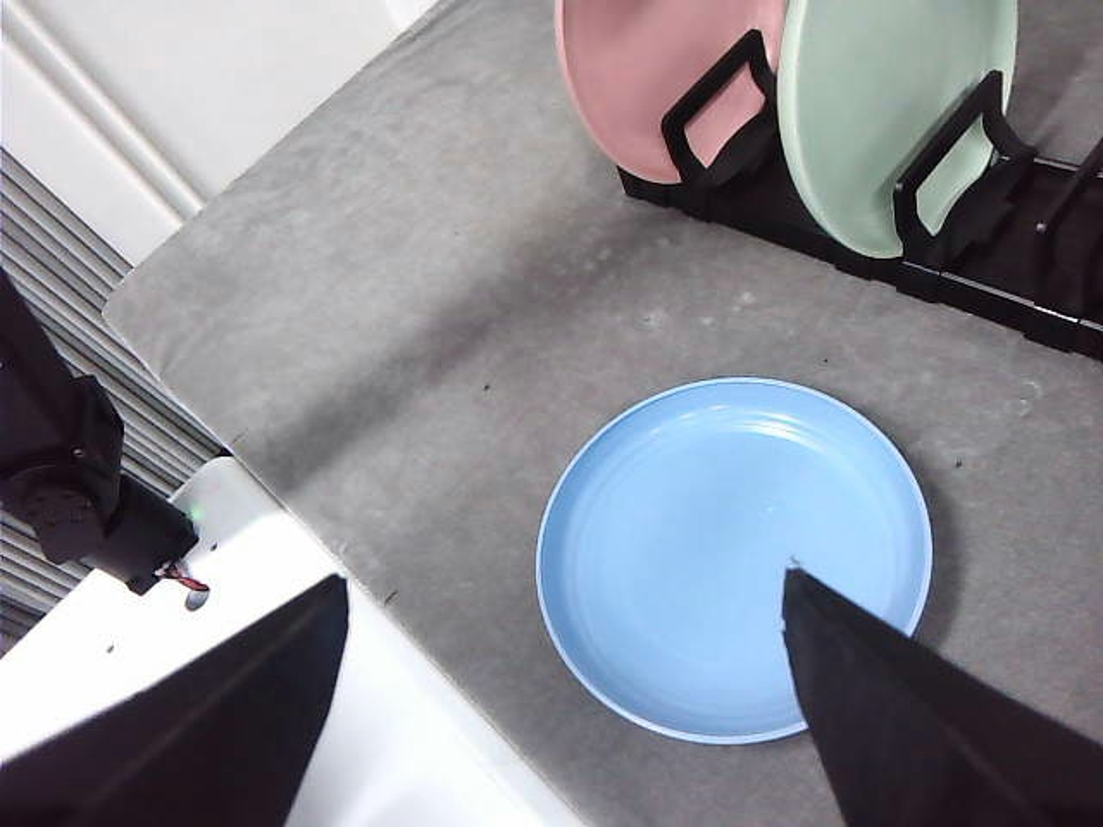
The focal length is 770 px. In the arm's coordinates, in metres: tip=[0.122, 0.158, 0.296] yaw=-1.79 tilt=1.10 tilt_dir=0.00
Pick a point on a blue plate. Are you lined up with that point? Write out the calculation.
Blue plate: pixel (733, 557)
Where the gripper would land if lowered straight down: below the image
Error right in the image ≈ -0.016 m
Error up in the image ≈ 0.144 m
Image right, in the arm's axes = (cos(yaw), sin(yaw)) = (cos(-1.79), sin(-1.79)) = (-0.217, -0.976)
Image up, in the arm's axes = (-sin(yaw), cos(yaw)) = (0.976, -0.217)
Move = error right · image right + error up · image up = -0.016 · (-0.217, -0.976) + 0.144 · (0.976, -0.217) = (0.144, -0.016) m
Goal = tip + move = (0.122, 0.158) + (0.144, -0.016) = (0.266, 0.142) m
Distance to move = √(0.144² + (-0.016)²) = 0.145 m
Lined up (within 0.02 m)? 0.145 ≥ 0.02, so no
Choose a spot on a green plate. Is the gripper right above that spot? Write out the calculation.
Green plate: pixel (888, 97)
Where the gripper would land if lowered straight down: below the image
Error right in the image ≈ 0.121 m
Error up in the image ≈ 0.362 m
Image right, in the arm's axes = (cos(yaw), sin(yaw)) = (cos(-1.79), sin(-1.79)) = (-0.217, -0.976)
Image up, in the arm's axes = (-sin(yaw), cos(yaw)) = (0.976, -0.217)
Move = error right · image right + error up · image up = 0.121 · (-0.217, -0.976) + 0.362 · (0.976, -0.217) = (0.327, -0.197) m
Goal = tip + move = (0.122, 0.158) + (0.327, -0.197) = (0.449, -0.039) m
Distance to move = √(0.327² + (-0.197)²) = 0.382 m
Lined up (within 0.02 m)? 0.382 ≥ 0.02, so no
